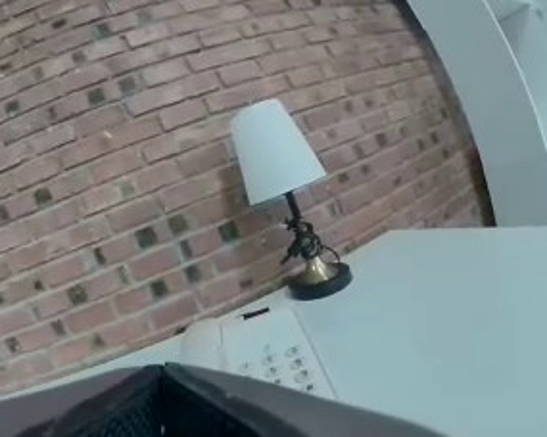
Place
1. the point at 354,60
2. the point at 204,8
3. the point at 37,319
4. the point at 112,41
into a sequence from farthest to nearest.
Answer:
the point at 354,60, the point at 204,8, the point at 112,41, the point at 37,319

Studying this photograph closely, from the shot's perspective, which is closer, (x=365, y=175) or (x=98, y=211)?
(x=98, y=211)

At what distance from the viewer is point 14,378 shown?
0.420m

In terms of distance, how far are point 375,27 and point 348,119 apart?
1.310 ft

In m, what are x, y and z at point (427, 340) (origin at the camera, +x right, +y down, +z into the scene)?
(0.192, 0.141, 0.345)

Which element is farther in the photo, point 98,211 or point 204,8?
point 204,8

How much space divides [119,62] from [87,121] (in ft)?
0.558

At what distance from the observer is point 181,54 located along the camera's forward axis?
2.071 ft

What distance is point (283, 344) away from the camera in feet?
1.115

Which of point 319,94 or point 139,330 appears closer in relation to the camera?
point 139,330

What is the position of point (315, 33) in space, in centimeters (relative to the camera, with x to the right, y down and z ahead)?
(15.2, -53.1, 80.7)

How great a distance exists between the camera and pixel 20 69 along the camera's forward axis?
45.8 cm

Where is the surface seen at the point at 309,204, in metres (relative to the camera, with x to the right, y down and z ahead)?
(0.090, -0.035, 0.748)

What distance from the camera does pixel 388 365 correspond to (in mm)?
326

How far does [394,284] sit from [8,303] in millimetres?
769

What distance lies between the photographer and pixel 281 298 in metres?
0.627

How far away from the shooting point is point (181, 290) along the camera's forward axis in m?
0.601

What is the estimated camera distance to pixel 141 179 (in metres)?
0.576

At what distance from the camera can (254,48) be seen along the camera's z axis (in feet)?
2.349

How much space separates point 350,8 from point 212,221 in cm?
83.7

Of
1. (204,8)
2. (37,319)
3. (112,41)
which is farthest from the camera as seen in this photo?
(204,8)

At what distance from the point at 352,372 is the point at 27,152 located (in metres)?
0.712

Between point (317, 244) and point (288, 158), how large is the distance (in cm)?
18.5
